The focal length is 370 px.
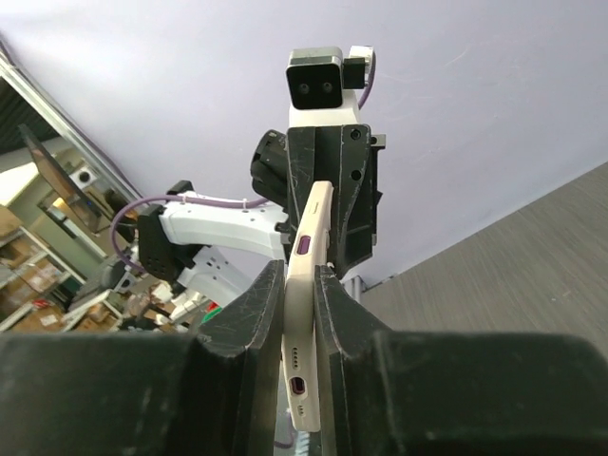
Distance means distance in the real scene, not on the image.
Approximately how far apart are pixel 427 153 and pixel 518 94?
189mm

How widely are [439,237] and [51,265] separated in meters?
4.23

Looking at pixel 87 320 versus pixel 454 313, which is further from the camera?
pixel 87 320

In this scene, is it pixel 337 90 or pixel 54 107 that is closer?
pixel 337 90

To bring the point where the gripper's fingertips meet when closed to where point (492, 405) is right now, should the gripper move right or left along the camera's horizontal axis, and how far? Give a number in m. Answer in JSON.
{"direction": "right", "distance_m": 0.018}

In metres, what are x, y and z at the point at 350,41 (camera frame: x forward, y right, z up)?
(0.670, 0.081, 0.337)

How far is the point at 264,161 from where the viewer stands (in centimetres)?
37.6

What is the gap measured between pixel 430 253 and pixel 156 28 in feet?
2.41

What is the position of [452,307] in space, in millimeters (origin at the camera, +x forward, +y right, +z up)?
(622, 247, -134)

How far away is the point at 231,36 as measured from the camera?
0.69 meters

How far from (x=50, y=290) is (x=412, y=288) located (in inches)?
163.29

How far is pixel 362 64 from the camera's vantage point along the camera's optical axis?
0.28 metres

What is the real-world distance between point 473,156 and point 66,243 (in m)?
4.50

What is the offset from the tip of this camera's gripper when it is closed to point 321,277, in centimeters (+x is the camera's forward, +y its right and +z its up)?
(-2.6, 0.8, 0.1)

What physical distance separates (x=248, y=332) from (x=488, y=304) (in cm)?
58.8

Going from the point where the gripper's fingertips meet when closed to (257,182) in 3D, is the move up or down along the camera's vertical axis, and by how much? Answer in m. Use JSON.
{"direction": "up", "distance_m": 0.065}

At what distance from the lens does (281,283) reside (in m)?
0.12

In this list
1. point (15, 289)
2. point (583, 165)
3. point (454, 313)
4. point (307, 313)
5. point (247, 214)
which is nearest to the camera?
point (307, 313)

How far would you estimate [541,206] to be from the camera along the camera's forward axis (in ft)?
2.21

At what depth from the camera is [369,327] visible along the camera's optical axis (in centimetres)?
8.3

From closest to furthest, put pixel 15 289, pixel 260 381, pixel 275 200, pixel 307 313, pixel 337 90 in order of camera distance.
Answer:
pixel 260 381 → pixel 307 313 → pixel 337 90 → pixel 275 200 → pixel 15 289

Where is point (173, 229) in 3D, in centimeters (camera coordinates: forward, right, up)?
(49.0, -17.4, -0.2)

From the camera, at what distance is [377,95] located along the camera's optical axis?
27.92 inches

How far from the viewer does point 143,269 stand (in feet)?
1.85

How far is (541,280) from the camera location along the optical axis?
0.55 meters

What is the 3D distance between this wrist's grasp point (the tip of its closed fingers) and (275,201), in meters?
0.26

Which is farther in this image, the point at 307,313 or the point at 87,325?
the point at 87,325
